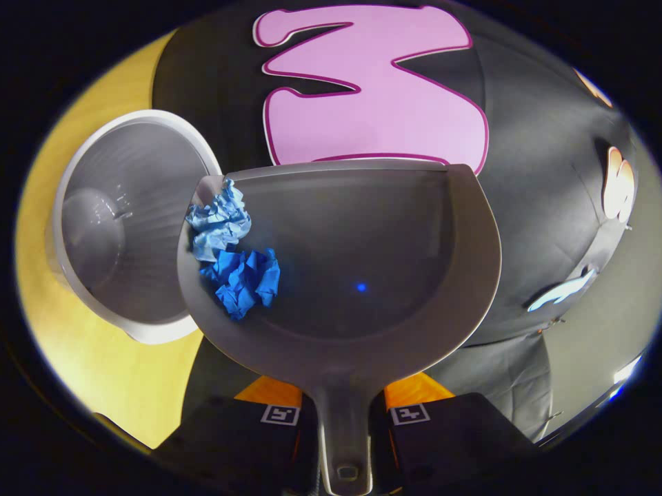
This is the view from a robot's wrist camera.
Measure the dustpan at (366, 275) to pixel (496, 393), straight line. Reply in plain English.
About 58.3 cm, straight-line.

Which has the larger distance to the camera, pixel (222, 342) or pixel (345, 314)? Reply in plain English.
It's pixel (345, 314).

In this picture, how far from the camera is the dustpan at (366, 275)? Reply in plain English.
13.3 cm from the camera.

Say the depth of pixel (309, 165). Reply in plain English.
Looks like 13.5 cm.

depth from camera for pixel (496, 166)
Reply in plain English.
Pixel (496, 166) sits about 20.1 cm away.

